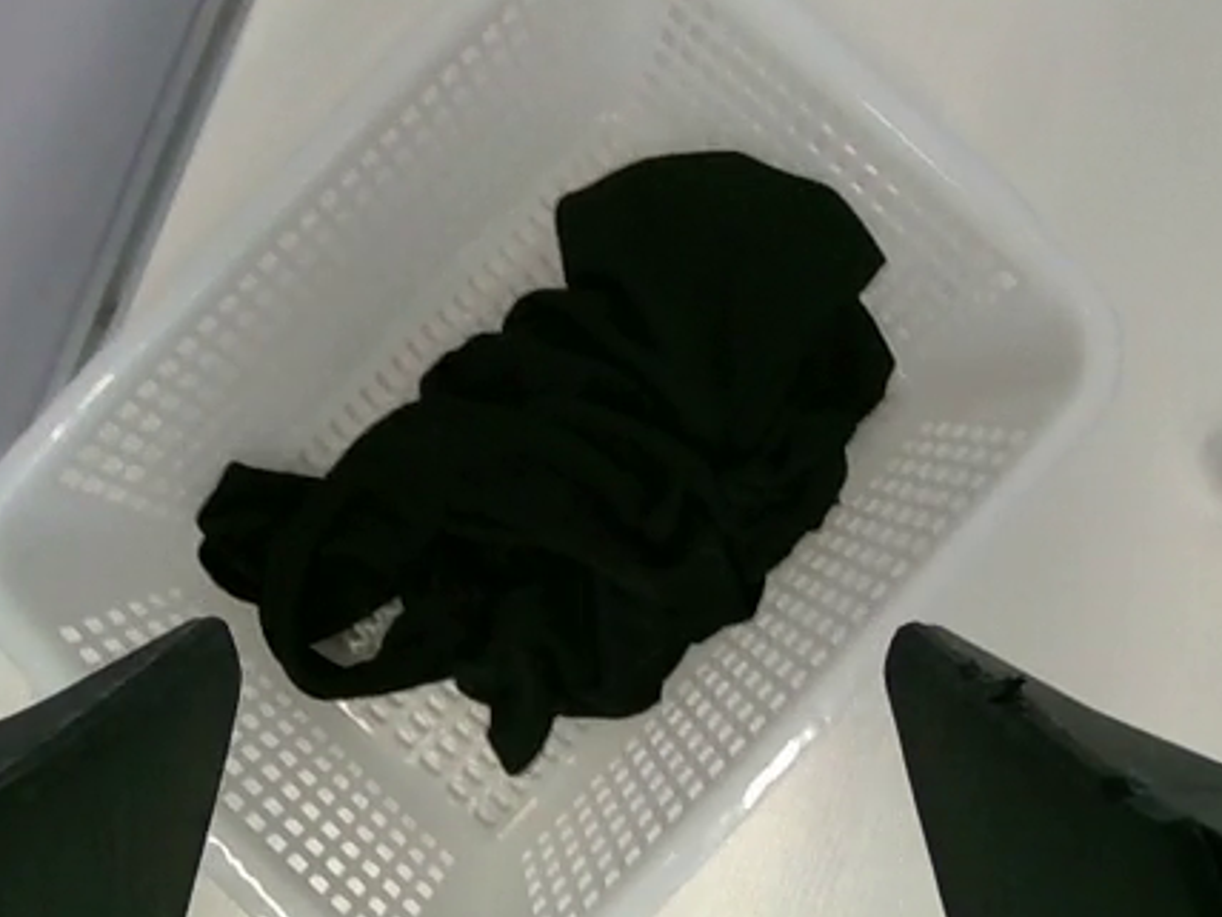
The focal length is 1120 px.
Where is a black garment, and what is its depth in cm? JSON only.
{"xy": [592, 487], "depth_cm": 40.0}
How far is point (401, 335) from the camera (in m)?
0.48
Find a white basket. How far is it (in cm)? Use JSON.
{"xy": [458, 889], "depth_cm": 43.5}
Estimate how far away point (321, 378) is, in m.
0.47
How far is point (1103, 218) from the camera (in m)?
0.49
